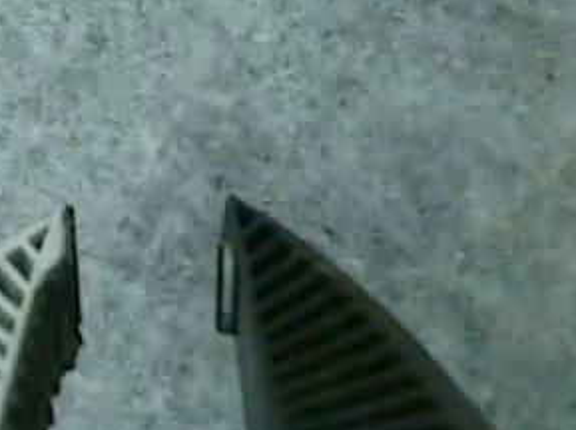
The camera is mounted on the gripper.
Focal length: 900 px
depth from camera for the surface at 533,182
Roughly is fine. Tell me briefly.
Answer:
The camera sees the surface at 533,182 at a depth of 200 millimetres.
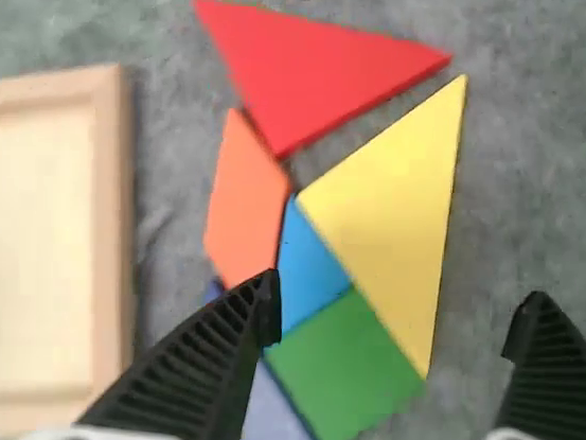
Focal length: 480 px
depth from camera for the surface at 477,250
Roughly is fine. Tell me briefly.
Answer:
The camera sees the surface at 477,250 at a depth of 154 millimetres.
